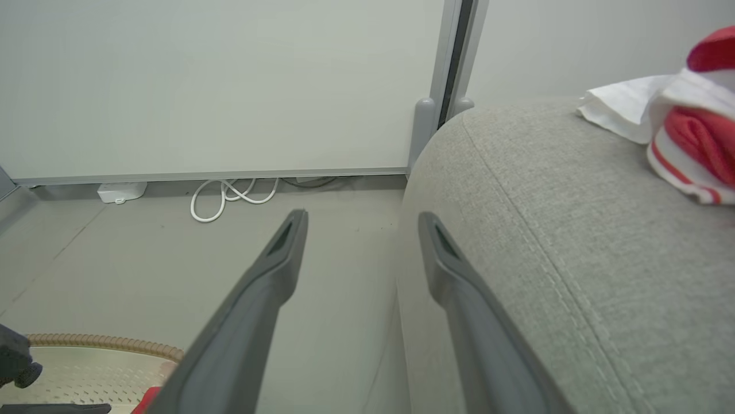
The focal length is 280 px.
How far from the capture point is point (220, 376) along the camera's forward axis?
55mm

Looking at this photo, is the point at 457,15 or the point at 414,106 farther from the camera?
the point at 414,106

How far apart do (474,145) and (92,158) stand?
2.501 feet

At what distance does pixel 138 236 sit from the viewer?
580 mm

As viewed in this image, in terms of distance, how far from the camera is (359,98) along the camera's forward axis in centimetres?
54.3

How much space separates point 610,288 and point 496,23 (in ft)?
1.694

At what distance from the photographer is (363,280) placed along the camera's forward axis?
517 millimetres

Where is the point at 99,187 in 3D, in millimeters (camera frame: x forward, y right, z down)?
(651, -637, -44)

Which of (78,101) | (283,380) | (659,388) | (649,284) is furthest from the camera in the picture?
(78,101)

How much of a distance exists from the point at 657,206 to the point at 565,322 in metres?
0.080

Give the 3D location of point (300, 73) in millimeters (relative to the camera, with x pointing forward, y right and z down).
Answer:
(505, -117, -239)

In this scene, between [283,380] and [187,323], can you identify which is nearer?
[283,380]

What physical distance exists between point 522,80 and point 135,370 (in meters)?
0.740

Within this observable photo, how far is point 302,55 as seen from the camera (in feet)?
1.592

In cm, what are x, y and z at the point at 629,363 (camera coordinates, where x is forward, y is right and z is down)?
(9.4, 9.4, 5.6)

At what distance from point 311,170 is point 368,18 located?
322mm

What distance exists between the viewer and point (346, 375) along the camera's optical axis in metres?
0.398

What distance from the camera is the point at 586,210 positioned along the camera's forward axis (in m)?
0.142

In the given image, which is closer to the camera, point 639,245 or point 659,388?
point 659,388

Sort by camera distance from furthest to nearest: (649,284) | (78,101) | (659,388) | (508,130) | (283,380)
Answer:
(78,101) > (283,380) > (508,130) > (649,284) > (659,388)

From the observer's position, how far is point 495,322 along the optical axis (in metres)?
0.063

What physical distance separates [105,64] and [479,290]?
679 millimetres

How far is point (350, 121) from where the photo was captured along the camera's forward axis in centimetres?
57.1
